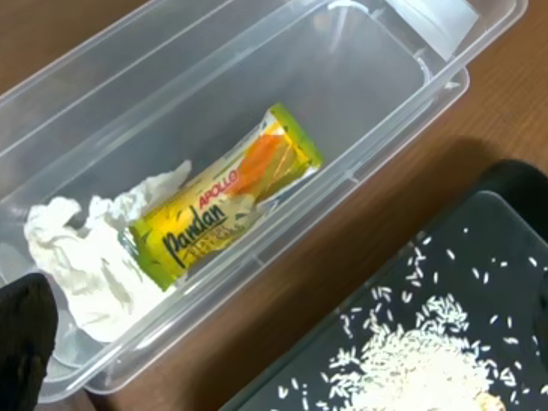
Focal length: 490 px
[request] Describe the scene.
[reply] A clear plastic container on a brown wooden surface holds a crumpled white tissue and a yellow and green packaged snack. To the lower right is a dark tray or board with white, rice-like grains scattered and piled on it. Dark gripper parts show at the left and right edges.
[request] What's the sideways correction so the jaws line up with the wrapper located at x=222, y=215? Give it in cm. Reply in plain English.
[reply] With respect to the gripper tips, the lateral displacement of the wrapper located at x=222, y=215 is 3.9 centimeters to the left.
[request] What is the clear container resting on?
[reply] A brown wooden surface
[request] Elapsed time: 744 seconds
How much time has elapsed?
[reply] 744 seconds have elapsed.
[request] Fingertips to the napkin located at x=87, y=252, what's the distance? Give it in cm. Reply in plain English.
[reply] Distance from the claw tips to the napkin located at x=87, y=252 is estimated at 21.4 centimeters.
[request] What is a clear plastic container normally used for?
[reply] It is normally used for storing and carrying items.
